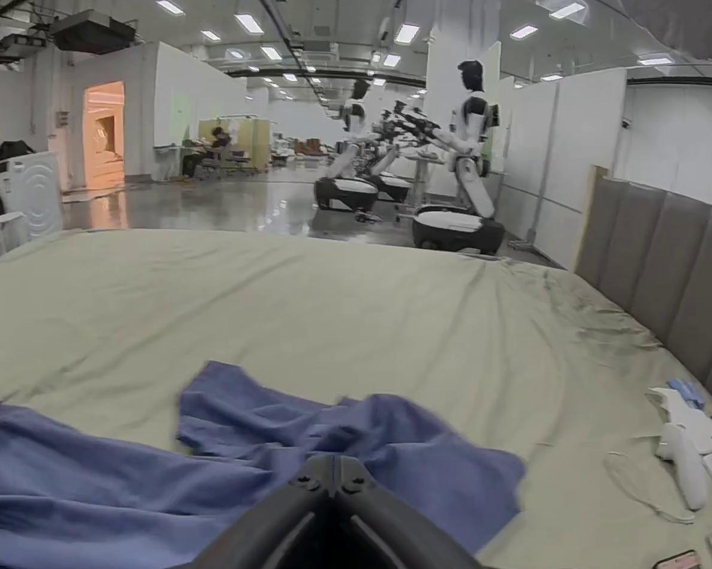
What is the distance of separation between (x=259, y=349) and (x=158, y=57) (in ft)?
25.915

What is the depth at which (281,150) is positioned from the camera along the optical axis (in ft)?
23.897

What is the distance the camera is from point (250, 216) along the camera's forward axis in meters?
3.614

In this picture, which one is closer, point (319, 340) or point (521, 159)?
point (319, 340)

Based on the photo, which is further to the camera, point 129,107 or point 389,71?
point 389,71

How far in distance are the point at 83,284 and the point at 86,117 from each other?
27.102 ft

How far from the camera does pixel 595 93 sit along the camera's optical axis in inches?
83.36

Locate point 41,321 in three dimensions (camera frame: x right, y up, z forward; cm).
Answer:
(-55.4, -5.1, 43.1)

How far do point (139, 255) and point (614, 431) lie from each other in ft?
3.435

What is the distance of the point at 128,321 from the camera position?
47.3 cm

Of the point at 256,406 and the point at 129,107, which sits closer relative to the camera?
the point at 256,406

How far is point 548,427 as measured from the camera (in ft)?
1.188

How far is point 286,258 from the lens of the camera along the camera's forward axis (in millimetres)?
825

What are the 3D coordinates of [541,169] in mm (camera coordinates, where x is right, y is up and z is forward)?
(1900, 1204, 3096)

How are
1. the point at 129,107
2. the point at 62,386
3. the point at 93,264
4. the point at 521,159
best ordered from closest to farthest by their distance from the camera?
the point at 62,386 → the point at 93,264 → the point at 521,159 → the point at 129,107

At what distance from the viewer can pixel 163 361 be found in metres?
0.395

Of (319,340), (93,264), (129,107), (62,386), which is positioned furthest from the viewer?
(129,107)

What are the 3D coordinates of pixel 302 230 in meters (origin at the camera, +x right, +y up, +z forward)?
(-0.491, 0.512, 3.154)

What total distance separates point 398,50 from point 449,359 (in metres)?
8.526

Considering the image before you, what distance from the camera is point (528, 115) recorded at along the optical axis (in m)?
3.289

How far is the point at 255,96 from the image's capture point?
7.173 meters

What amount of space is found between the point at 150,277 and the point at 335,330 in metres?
0.431

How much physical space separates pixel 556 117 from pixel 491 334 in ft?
10.755
